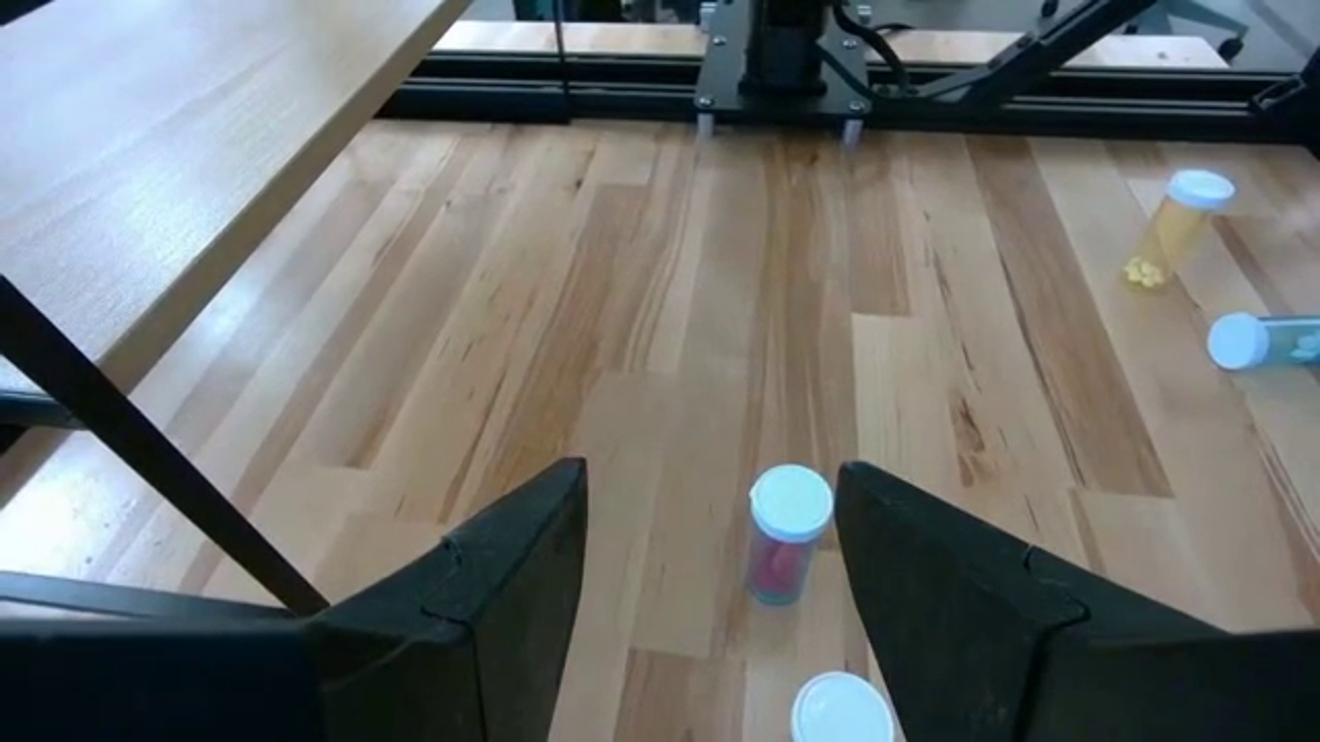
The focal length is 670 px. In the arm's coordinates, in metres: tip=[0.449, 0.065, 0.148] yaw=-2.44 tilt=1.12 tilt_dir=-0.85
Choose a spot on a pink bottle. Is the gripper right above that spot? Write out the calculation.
Pink bottle: pixel (784, 534)
Where the gripper would land: below the picture
Gap right in the picture ≈ 0.023 m
Gap up in the picture ≈ 0.050 m
Picture right, in the arm's axes = (cos(yaw), sin(yaw)) = (cos(-2.44), sin(-2.44)) = (-0.764, -0.645)
Picture up, in the arm's axes = (-sin(yaw), cos(yaw)) = (0.645, -0.764)
Move = gap right × picture right + gap up × picture up = 0.023 × (-0.764, -0.645) + 0.050 × (0.645, -0.764) = (0.015, -0.053) m
Goal = tip + move = (0.449, 0.065) + (0.015, -0.053) = (0.464, 0.012) m
Distance to move = √(0.015² + (-0.053)²) = 0.055 m
Lined up (within 0.02 m)? 0.055 ≥ 0.02, so no
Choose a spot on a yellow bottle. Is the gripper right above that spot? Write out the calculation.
Yellow bottle: pixel (1174, 223)
Where the gripper would land: below the picture
Gap right in the picture ≈ 0.245 m
Gap up in the picture ≈ 0.230 m
Picture right, in the arm's axes = (cos(yaw), sin(yaw)) = (cos(-2.44), sin(-2.44)) = (-0.764, -0.645)
Picture up, in the arm's axes = (-sin(yaw), cos(yaw)) = (0.645, -0.764)
Move = gap right × picture right + gap up × picture up = 0.245 × (-0.764, -0.645) + 0.230 × (0.645, -0.764) = (-0.039, -0.334) m
Goal = tip + move = (0.449, 0.065) + (-0.039, -0.334) = (0.410, -0.269) m
Distance to move = √((-0.039)² + (-0.334)²) = 0.336 m
Lined up (within 0.02 m)? 0.336 ≥ 0.02, so no
